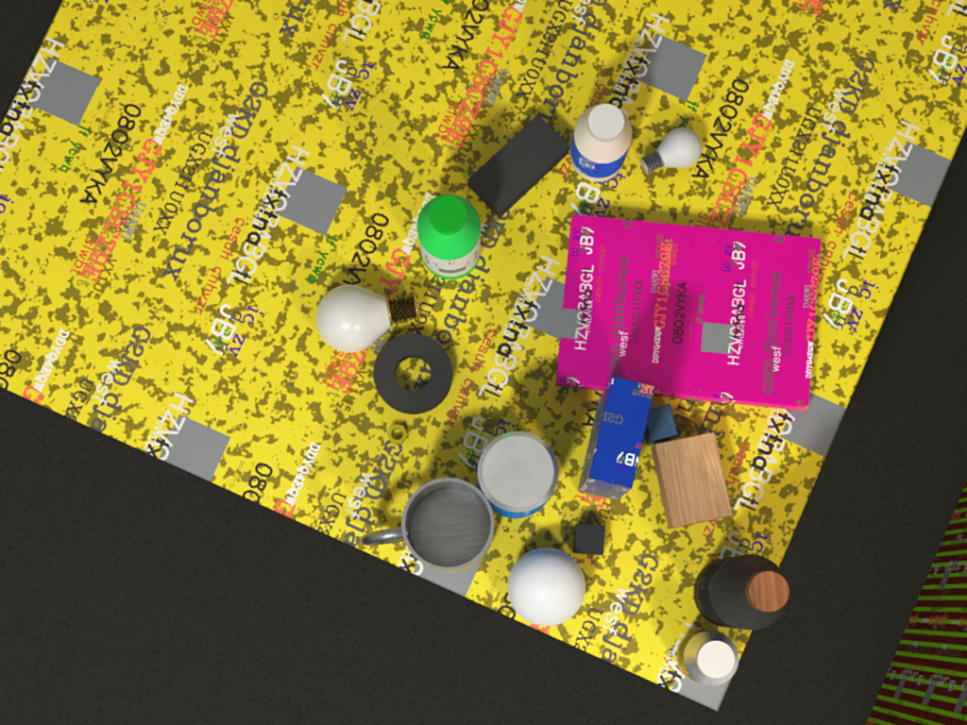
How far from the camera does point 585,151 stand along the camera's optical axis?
5.088 ft

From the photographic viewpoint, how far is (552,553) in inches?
60.55

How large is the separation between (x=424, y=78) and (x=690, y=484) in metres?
0.438

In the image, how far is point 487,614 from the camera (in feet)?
8.127

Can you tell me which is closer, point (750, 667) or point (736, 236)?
point (736, 236)

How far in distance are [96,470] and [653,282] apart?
3.785ft

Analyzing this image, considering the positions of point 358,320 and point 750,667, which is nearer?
point 358,320

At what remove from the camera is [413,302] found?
158.0 centimetres

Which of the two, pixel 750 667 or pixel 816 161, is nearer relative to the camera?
pixel 816 161

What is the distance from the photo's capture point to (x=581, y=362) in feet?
5.211

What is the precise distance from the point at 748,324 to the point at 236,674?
3.732ft

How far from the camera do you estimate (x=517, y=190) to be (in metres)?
1.603

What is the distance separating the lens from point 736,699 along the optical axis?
8.078ft

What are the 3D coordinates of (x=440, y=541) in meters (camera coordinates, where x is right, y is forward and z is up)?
(-0.037, 1.586, -0.156)

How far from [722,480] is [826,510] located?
3.216 ft

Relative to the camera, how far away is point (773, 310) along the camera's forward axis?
1.594 meters

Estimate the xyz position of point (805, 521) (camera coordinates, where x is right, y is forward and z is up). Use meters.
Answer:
(0.441, 2.493, -0.218)
